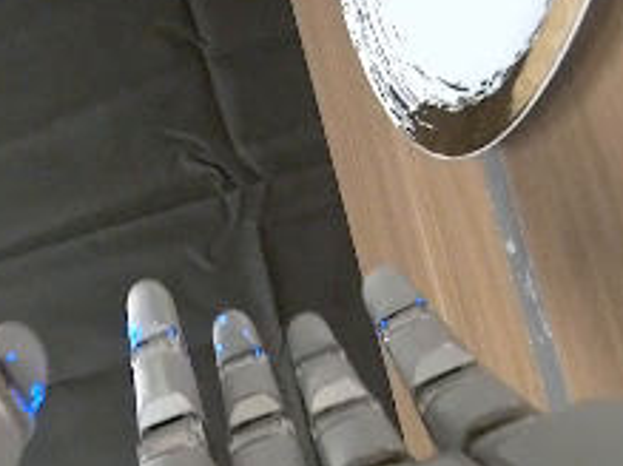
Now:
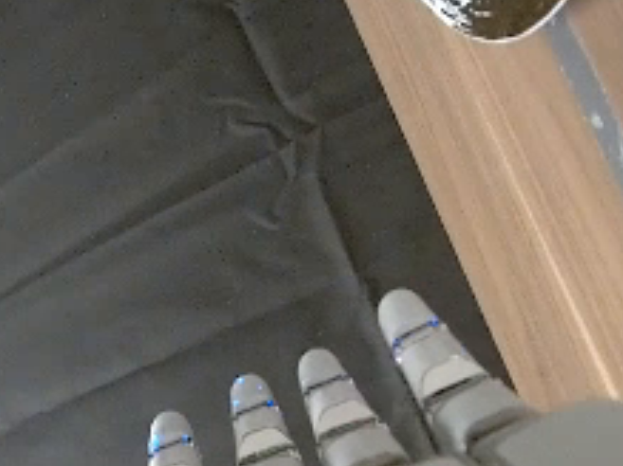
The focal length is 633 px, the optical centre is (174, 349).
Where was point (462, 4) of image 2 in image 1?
[410, 109]
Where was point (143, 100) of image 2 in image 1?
[100, 115]
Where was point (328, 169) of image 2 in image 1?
[269, 221]
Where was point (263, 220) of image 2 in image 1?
[200, 257]
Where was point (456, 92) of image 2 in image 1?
[394, 181]
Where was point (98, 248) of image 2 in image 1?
[32, 253]
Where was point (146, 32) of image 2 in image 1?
[112, 49]
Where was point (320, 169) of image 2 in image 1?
[261, 219]
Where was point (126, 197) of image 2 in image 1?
[68, 208]
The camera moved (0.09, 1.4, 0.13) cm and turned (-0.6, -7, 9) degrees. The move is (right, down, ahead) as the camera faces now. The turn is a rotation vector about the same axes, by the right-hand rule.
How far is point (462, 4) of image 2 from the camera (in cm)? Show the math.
In image 1: (410, 109)
Lens distortion: small, but non-square pixels can throw off triangulation
Depth ≈ 26.3 cm
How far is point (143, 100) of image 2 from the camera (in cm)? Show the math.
In image 1: (100, 115)
Lens distortion: small, but non-square pixels can throw off triangulation
Depth ≈ 54.5 cm
